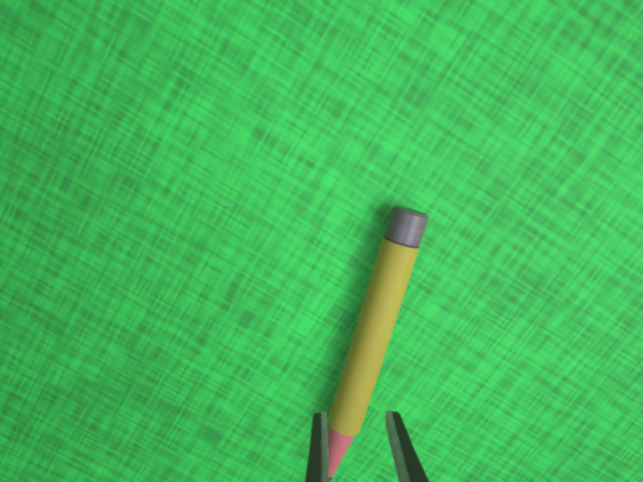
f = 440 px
Figure out whether point (143, 397) or point (252, 53) is nearer the camera. point (252, 53)
How far from the camera would you say the marker at (374, 328) is (centimetres)? 18.0
How far is point (583, 181) from where the picture was taken (centimetres)? 18.1
Check: point (620, 10) nearer than 8.9 cm to camera? (yes/no) no
please estimate depth for point (330, 334)
[centimetres] 19.8
